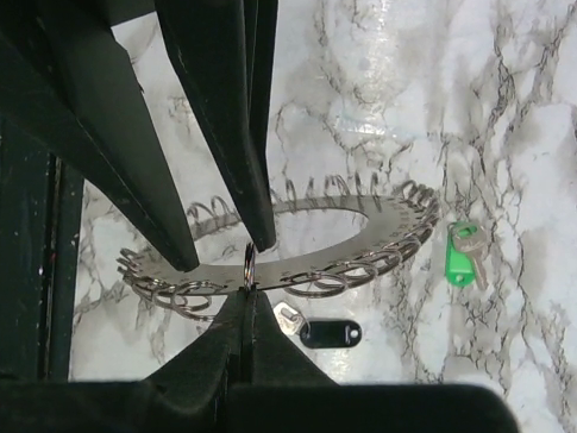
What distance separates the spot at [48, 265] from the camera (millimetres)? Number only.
377
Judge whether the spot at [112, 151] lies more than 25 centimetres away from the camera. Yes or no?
No
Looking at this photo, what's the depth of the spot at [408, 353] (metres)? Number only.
0.366
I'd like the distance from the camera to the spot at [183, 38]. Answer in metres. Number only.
0.090
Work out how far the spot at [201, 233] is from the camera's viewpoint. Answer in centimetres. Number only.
36.6
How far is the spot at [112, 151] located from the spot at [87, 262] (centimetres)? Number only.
29.5
